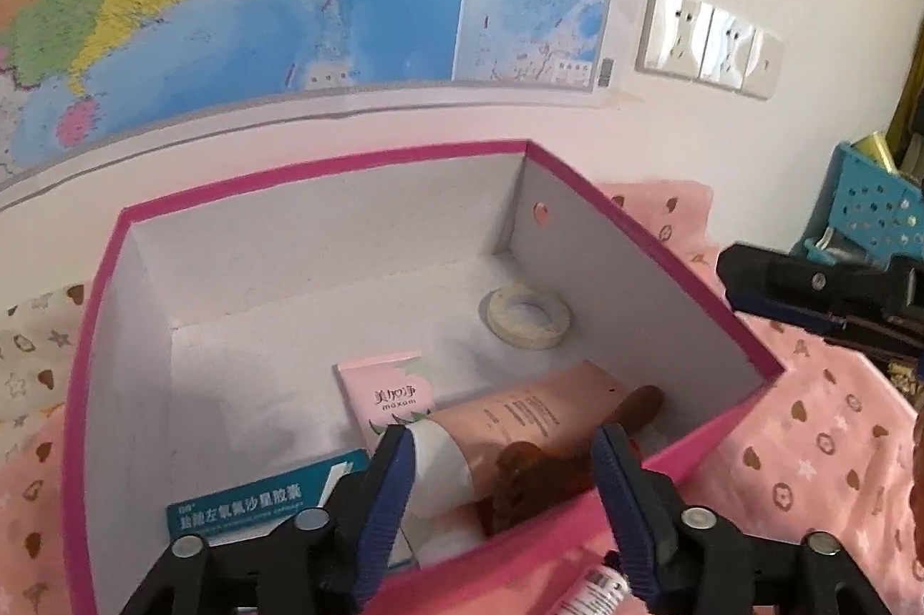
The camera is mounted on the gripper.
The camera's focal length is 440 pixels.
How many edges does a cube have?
A cube has twelve edges.
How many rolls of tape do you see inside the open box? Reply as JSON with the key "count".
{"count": 1}
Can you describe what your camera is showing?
I see a white open box with pink edges holding tubes, a teal medicine box, a roll of tape and a brown object, on a pink patterned cloth with a map on the wall behind.
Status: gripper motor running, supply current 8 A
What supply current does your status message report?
8 A
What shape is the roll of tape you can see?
It is ring-shaped, with a round hole in the middle.
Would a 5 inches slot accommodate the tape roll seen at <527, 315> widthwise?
Yes
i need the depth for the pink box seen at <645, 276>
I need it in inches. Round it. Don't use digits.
Nine inches
